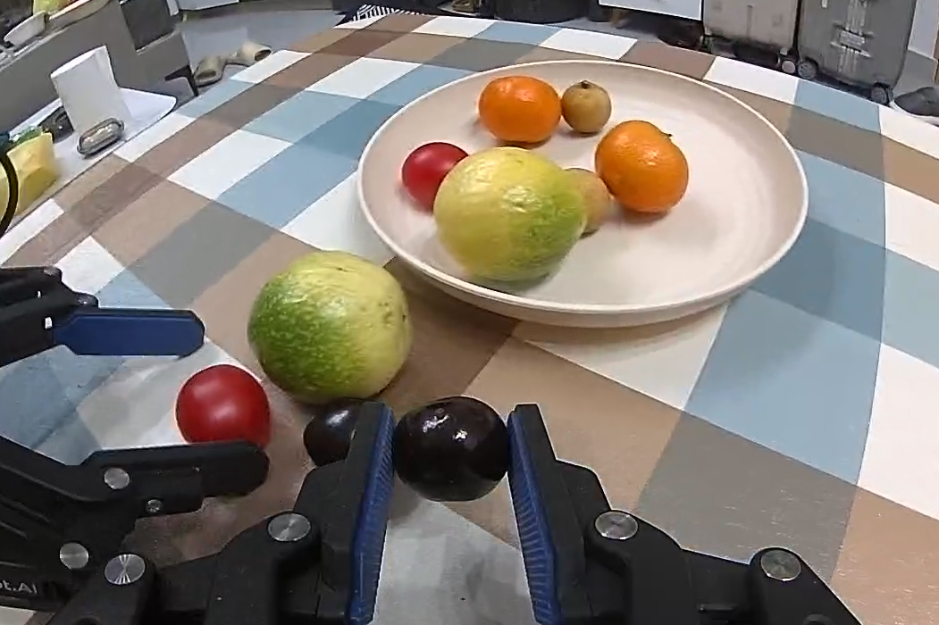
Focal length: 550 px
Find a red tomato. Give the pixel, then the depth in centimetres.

(223, 405), 15.0 centimeters

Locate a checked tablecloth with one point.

(824, 387)

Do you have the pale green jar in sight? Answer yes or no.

no

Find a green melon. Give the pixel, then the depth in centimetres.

(331, 327), 15.3 centimeters

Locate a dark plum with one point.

(333, 432)

